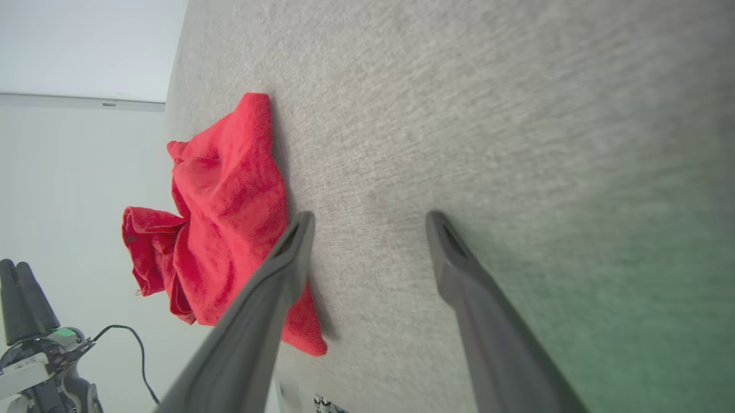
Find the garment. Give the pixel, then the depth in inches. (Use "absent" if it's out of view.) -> x=229, y=211, 6.3 inches
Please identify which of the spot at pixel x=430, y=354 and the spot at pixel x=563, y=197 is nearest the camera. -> the spot at pixel x=563, y=197
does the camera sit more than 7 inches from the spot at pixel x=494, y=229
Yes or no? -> no
